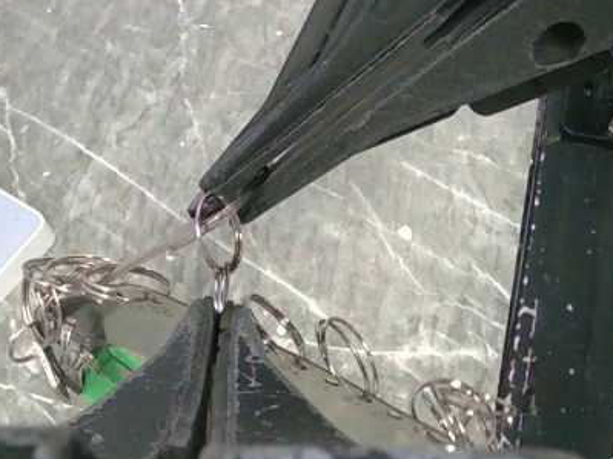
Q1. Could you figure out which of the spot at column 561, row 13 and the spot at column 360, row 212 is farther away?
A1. The spot at column 360, row 212.

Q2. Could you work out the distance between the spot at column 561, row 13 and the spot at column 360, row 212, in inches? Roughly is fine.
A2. About 13 in.

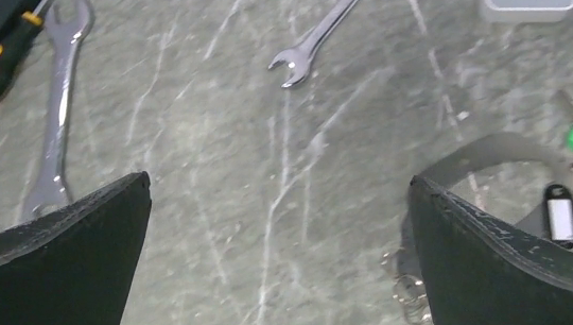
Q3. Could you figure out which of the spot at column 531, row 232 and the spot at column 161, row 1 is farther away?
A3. The spot at column 161, row 1.

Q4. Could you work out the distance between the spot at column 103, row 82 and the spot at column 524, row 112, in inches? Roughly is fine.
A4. About 15 in.

